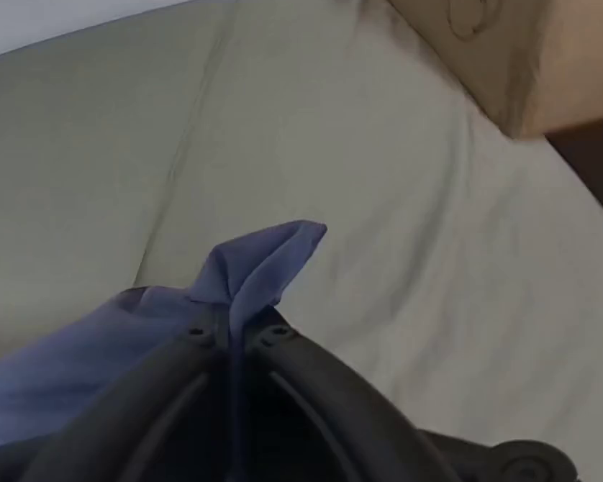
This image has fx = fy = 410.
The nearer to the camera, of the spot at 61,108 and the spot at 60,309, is the spot at 60,309.
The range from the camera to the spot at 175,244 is 37.0cm.
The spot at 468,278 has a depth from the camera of 33.2cm.
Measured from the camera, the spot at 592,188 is 37.2cm away.
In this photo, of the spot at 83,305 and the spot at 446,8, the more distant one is the spot at 446,8.
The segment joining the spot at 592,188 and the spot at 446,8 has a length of 29.7cm.
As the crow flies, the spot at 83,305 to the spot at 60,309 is 2.4cm.
